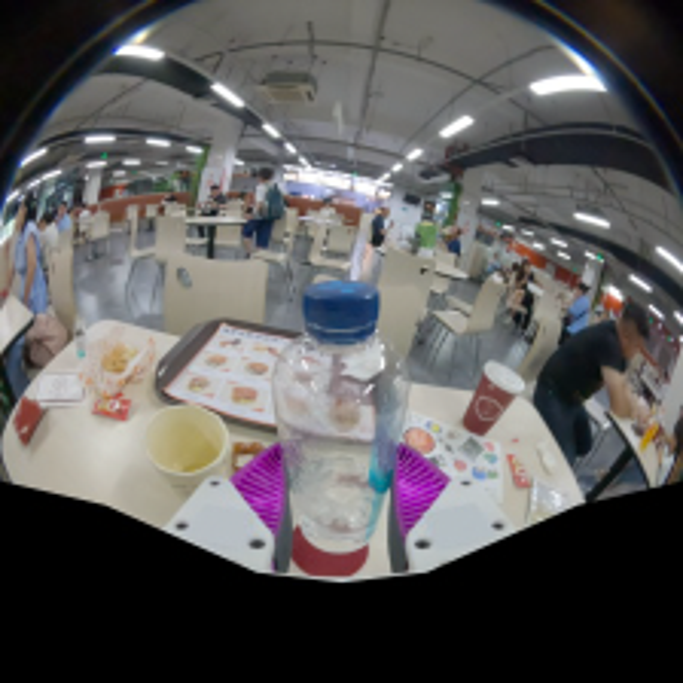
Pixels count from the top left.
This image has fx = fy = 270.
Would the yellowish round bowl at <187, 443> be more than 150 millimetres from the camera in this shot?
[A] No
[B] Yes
B
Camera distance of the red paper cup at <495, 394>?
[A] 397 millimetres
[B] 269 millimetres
A
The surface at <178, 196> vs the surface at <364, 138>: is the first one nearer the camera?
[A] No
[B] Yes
B
